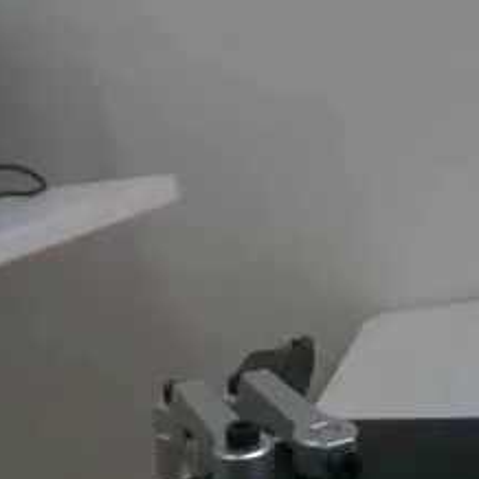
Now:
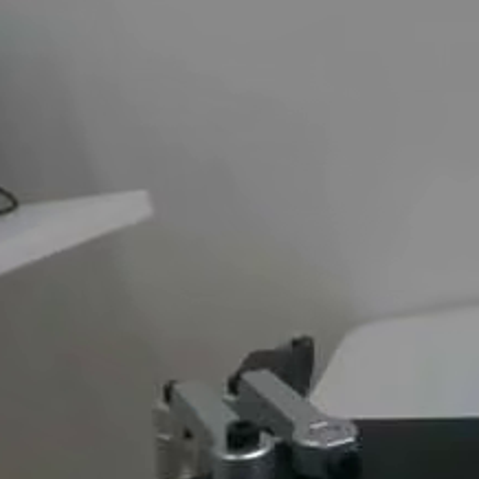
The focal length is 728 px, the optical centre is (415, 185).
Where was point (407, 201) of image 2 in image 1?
[429, 192]
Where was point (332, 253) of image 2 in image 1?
[353, 243]
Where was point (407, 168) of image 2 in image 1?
[429, 159]
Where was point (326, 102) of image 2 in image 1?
[350, 92]
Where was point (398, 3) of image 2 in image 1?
out of view
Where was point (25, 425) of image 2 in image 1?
[46, 404]
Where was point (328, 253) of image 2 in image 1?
[348, 243]
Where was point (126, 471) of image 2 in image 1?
[144, 452]
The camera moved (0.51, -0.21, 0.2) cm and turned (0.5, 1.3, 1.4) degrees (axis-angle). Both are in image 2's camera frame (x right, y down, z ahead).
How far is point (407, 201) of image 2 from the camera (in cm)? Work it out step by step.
In image 1: (429, 192)
Lens distortion: small
Corrected for the turn = (429, 192) rotated by (-0.5, -1.3, -1.4) degrees = (413, 198)
Parallax in x = 413 - 407 = 6 px, too small to triangulate
Depth by eye ≈ 74.7 cm
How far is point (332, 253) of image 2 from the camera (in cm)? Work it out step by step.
In image 1: (353, 243)
Lens distortion: small
Corrected for the turn = (353, 243) rotated by (-0.5, -1.3, -1.4) degrees = (338, 251)
Parallax in x = 338 - 332 = 6 px, too small to triangulate
Depth by eye ≈ 77.3 cm
